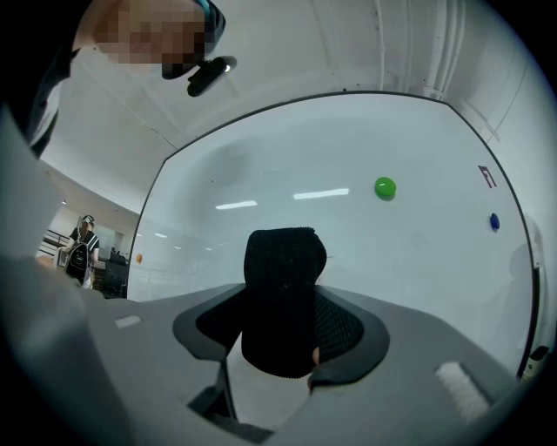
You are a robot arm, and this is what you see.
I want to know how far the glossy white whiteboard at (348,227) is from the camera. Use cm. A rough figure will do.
15 cm
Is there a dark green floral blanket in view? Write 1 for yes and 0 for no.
0
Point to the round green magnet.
(385,187)
